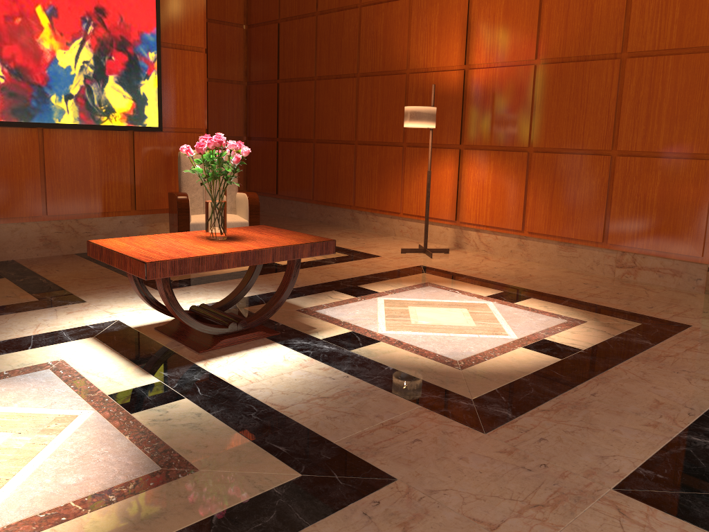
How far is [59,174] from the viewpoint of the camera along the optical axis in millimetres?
5395

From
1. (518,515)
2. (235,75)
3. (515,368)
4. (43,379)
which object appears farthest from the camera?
(235,75)

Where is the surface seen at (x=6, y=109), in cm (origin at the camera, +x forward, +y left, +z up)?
(499, 283, 108)

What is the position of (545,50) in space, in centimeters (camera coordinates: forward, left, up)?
(559, -174, 174)

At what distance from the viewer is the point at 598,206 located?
5.36 m

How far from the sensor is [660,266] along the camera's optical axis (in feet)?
16.6

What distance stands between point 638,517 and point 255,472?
1227 millimetres

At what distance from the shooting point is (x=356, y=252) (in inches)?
241

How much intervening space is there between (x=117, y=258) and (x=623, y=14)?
4.40m

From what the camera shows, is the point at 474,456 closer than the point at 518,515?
No

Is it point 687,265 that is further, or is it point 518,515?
point 687,265

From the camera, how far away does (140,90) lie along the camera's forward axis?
5.72 m

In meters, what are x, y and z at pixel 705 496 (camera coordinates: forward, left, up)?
(2.02, -1.15, -0.84)

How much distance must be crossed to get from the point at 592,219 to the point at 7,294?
466 cm

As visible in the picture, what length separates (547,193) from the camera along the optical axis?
5.70 meters

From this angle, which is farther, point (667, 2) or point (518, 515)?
point (667, 2)

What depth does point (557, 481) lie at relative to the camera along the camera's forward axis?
82.0 inches

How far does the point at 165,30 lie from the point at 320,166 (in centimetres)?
276

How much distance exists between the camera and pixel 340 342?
135 inches

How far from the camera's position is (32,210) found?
5.29 metres

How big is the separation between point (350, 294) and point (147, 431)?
2290mm

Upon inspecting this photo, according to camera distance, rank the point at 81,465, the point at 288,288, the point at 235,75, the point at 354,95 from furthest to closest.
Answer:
the point at 235,75 → the point at 354,95 → the point at 288,288 → the point at 81,465

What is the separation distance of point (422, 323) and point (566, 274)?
2145 mm
